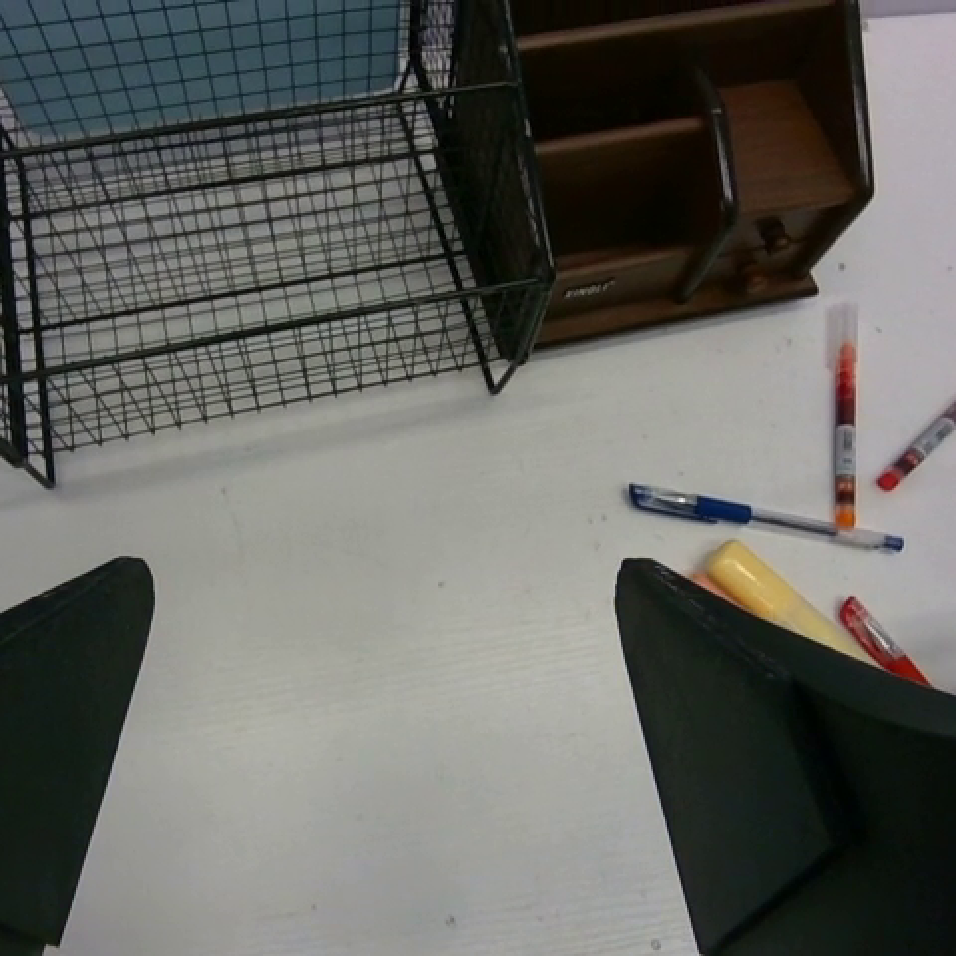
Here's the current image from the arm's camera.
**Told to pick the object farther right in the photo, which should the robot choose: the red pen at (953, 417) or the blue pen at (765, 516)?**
the red pen

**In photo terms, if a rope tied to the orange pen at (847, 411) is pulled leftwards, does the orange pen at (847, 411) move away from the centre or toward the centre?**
toward the centre

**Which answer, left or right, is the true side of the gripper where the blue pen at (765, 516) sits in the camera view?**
right

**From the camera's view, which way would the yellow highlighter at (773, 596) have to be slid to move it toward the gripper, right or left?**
left

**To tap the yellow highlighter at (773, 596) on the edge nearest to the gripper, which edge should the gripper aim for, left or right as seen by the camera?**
left

